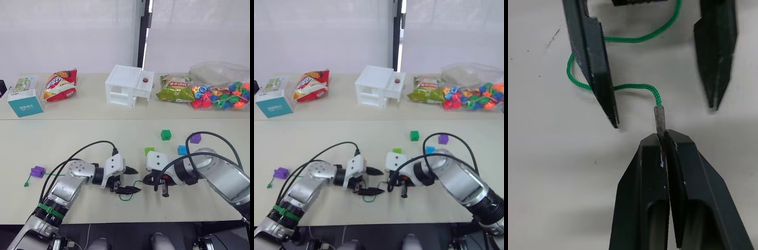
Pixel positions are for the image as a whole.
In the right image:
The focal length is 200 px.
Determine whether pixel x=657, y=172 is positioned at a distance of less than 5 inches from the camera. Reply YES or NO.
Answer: YES
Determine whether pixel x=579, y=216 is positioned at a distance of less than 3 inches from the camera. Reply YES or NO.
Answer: NO
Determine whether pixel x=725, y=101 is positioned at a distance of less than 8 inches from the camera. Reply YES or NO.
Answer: YES
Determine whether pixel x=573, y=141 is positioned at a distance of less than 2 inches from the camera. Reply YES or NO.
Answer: NO
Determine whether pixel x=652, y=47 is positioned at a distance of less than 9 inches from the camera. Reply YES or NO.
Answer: YES
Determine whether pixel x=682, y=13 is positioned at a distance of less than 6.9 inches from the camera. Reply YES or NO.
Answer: YES
